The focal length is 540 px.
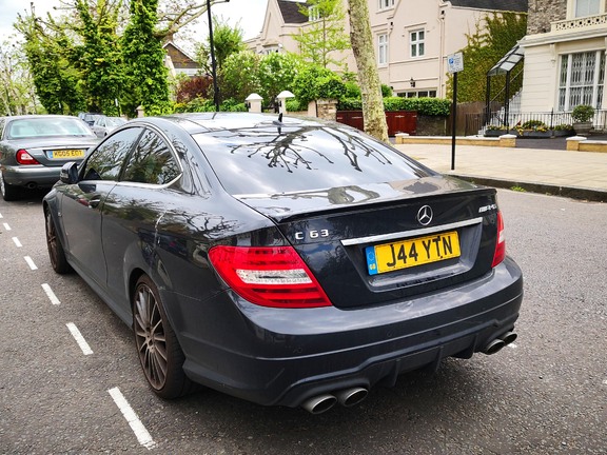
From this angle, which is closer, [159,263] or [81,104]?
[159,263]

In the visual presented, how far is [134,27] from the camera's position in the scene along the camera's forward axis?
22118 mm

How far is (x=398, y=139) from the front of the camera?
75.8 feet

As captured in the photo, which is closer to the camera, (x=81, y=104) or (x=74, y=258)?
(x=74, y=258)

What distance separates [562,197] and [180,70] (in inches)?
2476

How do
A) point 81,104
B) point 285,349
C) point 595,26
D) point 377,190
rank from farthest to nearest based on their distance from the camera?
point 81,104 > point 595,26 > point 377,190 > point 285,349

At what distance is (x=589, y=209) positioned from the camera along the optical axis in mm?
8473

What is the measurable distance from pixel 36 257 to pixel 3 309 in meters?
1.82

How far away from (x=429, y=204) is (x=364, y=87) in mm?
13479

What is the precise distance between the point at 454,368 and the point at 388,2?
37.6 metres

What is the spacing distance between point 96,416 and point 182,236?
44.9 inches

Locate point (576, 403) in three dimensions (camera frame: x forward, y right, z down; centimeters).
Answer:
(289, 146, 95)

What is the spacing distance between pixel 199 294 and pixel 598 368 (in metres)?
2.47

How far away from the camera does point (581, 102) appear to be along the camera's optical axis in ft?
81.5

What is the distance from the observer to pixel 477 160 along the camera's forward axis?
1523 cm

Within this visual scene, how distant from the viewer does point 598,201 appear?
9204 millimetres

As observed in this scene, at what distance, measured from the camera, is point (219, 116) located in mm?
3804

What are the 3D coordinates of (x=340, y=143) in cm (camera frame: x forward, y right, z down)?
(346, 24, -54)

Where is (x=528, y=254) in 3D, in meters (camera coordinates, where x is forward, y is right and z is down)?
(5.82, 2.42, 0.29)

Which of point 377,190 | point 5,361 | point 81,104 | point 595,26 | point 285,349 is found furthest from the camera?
point 81,104

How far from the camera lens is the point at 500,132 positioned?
23804 mm

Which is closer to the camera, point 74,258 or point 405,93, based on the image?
point 74,258

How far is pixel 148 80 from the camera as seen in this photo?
2267 cm
